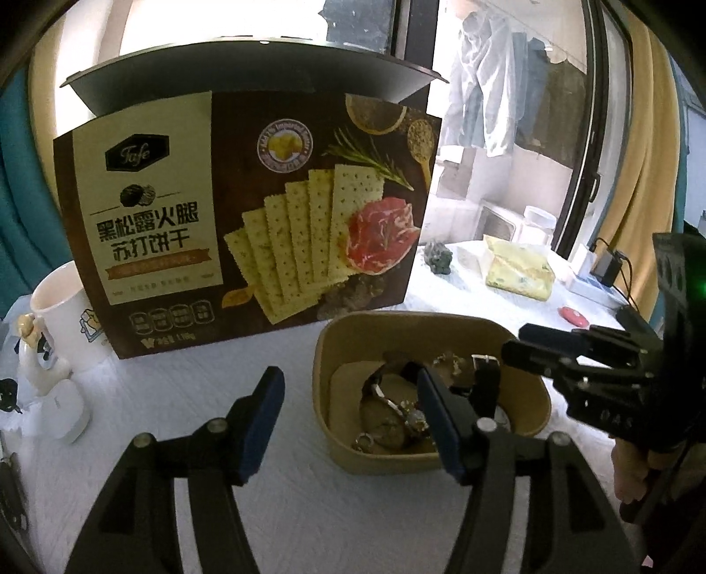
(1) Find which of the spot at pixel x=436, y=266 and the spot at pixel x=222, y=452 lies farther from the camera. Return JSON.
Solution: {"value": "spot at pixel x=436, y=266"}
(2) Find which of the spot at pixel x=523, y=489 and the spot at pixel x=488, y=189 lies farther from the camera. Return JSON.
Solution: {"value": "spot at pixel x=488, y=189"}
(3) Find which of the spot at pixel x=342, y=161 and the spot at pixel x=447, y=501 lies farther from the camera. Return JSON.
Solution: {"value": "spot at pixel x=342, y=161"}
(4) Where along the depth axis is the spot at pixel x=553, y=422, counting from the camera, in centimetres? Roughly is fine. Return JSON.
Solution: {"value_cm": 19}
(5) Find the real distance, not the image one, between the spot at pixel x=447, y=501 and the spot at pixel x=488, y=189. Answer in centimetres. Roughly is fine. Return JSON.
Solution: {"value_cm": 248}
